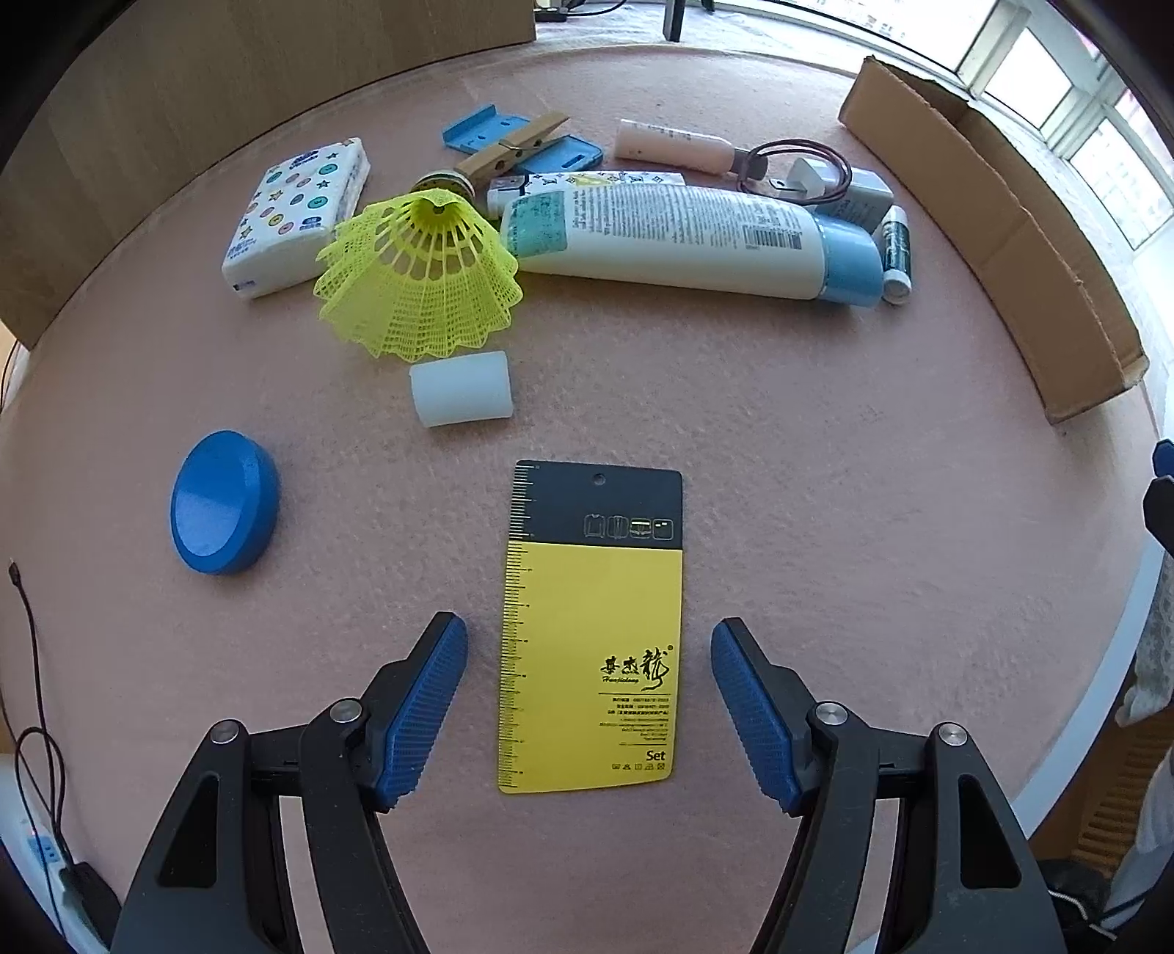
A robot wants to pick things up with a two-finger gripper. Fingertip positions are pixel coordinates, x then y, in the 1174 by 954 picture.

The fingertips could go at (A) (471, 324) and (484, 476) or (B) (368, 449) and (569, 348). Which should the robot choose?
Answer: B

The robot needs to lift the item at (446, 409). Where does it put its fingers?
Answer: [[377, 417], [558, 365]]

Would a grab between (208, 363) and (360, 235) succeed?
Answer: No

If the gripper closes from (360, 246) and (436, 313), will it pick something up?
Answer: Yes

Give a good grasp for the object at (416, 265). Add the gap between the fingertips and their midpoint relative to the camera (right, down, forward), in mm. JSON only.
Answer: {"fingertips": [[288, 366], [500, 202]], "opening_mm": 90, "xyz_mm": [-62, -73, 121]}

